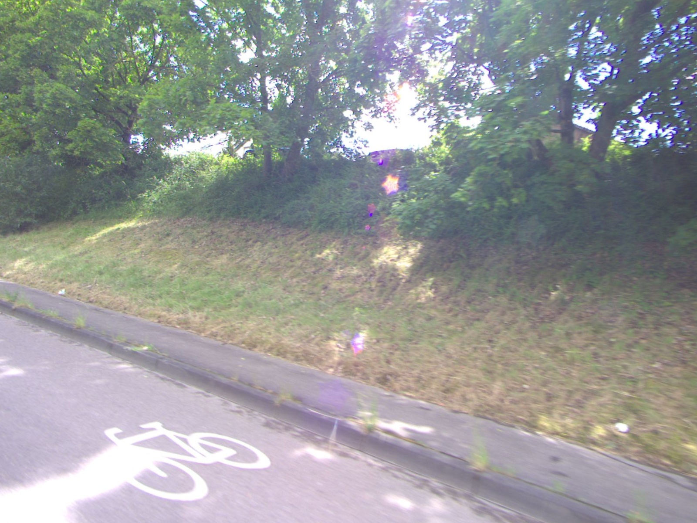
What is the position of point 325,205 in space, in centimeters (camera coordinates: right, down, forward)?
(-65, -150, 1214)

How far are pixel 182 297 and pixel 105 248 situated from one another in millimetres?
5671

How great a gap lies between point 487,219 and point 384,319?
419 centimetres

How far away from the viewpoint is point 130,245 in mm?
12835

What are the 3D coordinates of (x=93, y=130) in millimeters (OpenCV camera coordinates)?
(-9179, -4529, 15820)

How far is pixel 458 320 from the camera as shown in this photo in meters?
6.99

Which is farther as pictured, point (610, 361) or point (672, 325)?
point (672, 325)

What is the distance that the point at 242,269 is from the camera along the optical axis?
10.2m

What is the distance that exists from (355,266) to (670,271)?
5893 millimetres

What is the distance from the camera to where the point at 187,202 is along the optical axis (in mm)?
15659

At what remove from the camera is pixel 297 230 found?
40.1ft

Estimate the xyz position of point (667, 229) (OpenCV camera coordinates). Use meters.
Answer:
(6.44, -0.63, 8.56)

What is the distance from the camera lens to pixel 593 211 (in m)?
8.89

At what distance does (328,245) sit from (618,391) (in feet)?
24.3

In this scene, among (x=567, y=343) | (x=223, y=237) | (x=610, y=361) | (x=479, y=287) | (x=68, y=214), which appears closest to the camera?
(x=610, y=361)

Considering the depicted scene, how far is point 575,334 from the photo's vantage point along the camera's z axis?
20.0ft

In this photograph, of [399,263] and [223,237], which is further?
[223,237]

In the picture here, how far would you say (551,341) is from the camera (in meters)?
5.95

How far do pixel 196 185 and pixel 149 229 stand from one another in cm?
316

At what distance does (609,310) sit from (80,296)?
34.1 feet

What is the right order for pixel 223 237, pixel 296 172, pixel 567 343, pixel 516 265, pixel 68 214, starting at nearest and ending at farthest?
pixel 567 343 → pixel 516 265 → pixel 223 237 → pixel 296 172 → pixel 68 214

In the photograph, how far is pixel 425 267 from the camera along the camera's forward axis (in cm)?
899

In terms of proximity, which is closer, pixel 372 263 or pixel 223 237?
pixel 372 263
